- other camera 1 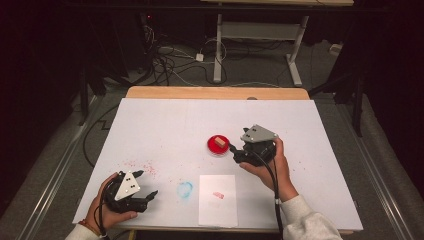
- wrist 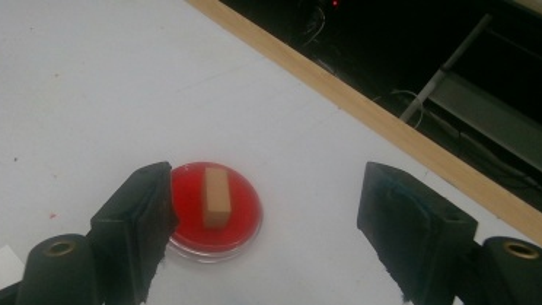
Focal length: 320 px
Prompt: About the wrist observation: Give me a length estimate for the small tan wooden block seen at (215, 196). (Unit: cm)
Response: Roughly 4 cm

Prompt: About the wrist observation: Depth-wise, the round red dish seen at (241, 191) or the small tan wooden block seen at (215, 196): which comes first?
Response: The small tan wooden block

